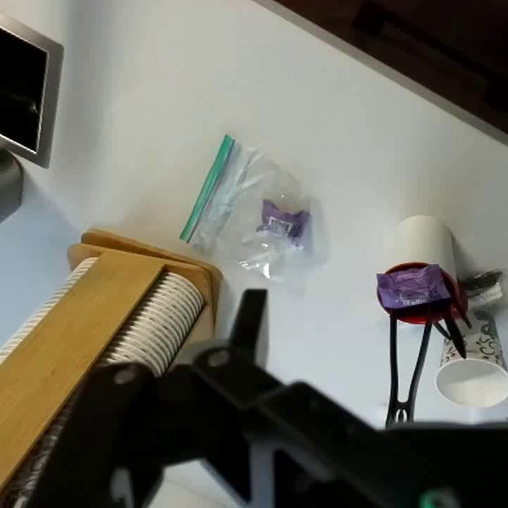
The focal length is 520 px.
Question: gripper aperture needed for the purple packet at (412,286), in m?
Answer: Approximately 0.041 m.

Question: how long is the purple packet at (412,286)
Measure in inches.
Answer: Approximately 2.7 in.

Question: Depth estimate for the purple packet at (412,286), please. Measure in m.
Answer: Approximately 0.548 m.

